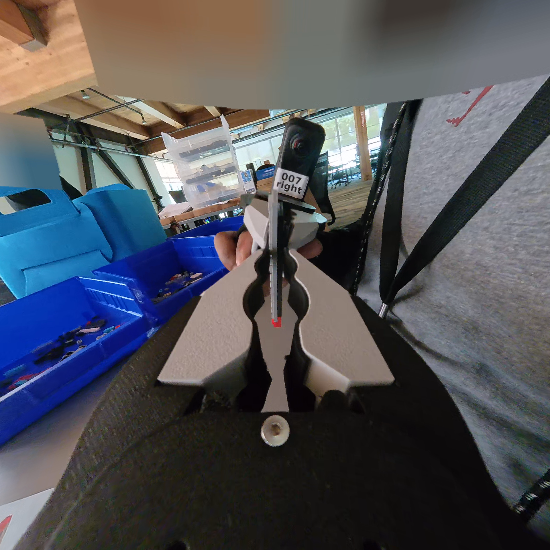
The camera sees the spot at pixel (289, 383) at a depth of 0.226 m.
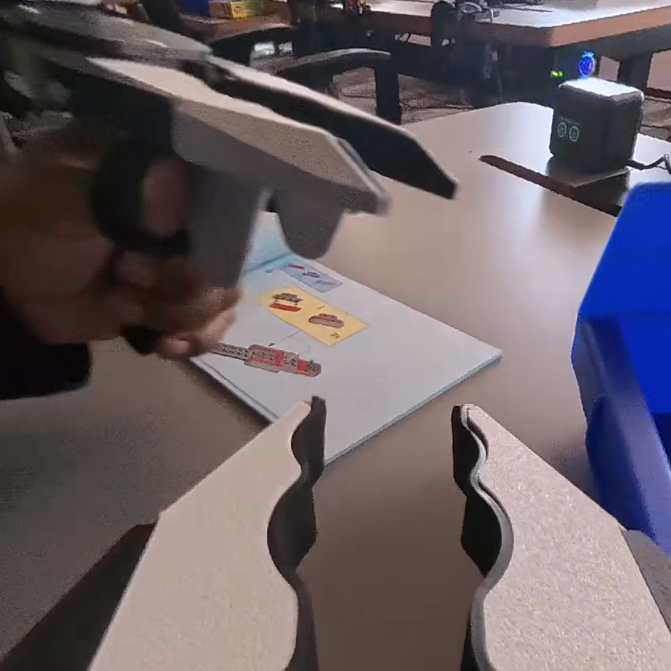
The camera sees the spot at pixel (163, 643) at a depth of 0.070 m.
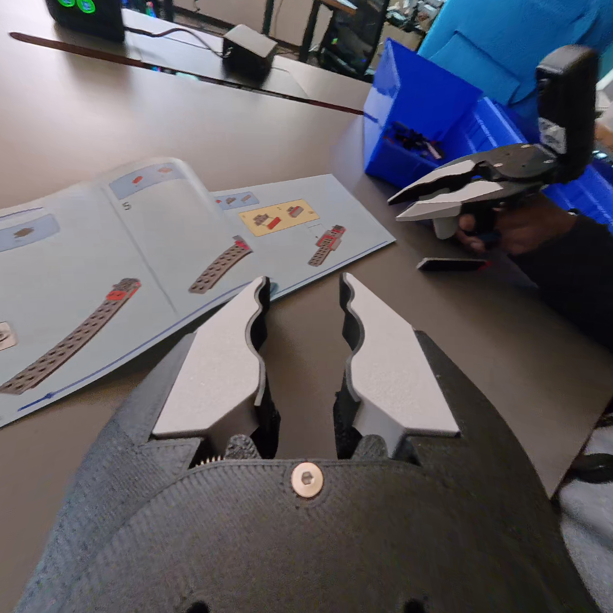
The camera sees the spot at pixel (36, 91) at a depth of 0.235 m.
